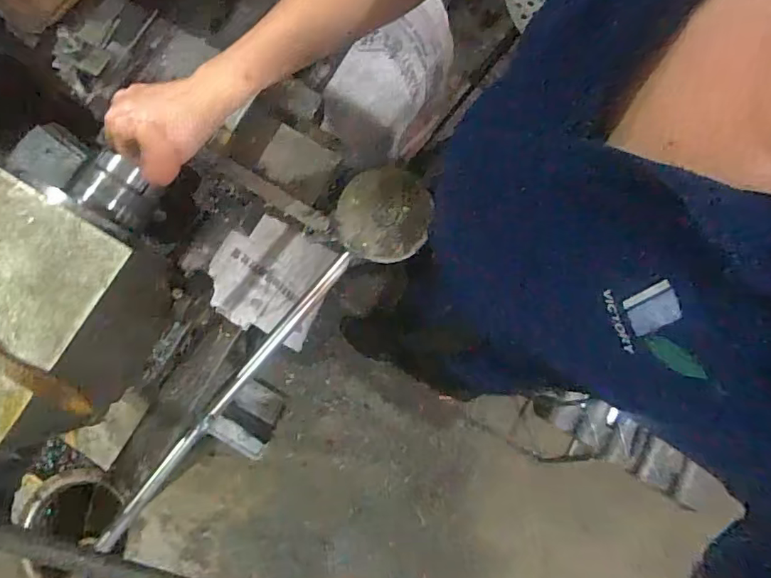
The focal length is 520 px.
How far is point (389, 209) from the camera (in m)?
0.54
